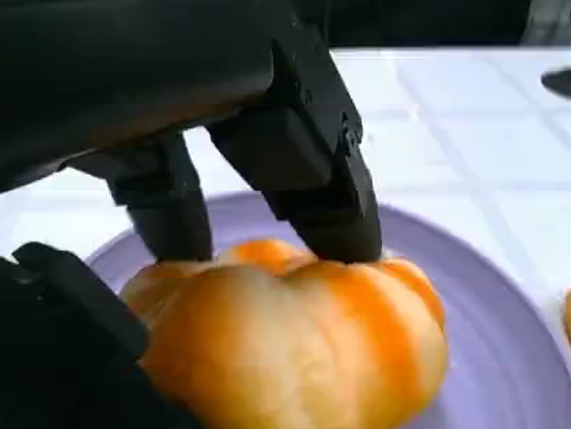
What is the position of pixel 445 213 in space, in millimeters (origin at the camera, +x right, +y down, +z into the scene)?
(90, -1, 304)

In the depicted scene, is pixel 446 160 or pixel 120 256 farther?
pixel 446 160

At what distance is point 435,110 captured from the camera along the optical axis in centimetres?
40.0

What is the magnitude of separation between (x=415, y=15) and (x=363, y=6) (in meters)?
0.067

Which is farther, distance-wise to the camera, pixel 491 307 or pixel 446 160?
pixel 446 160

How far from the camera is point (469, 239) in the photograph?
28.7 cm

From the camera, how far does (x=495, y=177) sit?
334 millimetres

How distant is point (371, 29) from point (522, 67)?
246 mm

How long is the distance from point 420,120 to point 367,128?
43 millimetres

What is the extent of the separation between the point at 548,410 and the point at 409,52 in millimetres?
368

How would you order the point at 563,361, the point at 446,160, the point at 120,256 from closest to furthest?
the point at 563,361, the point at 120,256, the point at 446,160

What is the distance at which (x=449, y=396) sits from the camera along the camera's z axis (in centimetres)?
20.3

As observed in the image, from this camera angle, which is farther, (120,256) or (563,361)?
(120,256)

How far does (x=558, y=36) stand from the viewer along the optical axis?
2.349ft

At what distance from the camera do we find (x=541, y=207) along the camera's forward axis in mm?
313

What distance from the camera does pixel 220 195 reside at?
0.262 metres

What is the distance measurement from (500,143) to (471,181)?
0.058 m

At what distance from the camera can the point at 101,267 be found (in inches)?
9.00

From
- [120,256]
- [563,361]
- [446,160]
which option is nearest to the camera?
[563,361]

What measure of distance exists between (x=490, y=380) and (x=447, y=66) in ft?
1.083

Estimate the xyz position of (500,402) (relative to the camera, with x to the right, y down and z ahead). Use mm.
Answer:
(81, 71, 198)

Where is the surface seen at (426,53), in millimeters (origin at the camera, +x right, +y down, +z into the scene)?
(125, -144, 484)

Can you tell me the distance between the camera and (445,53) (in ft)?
1.602
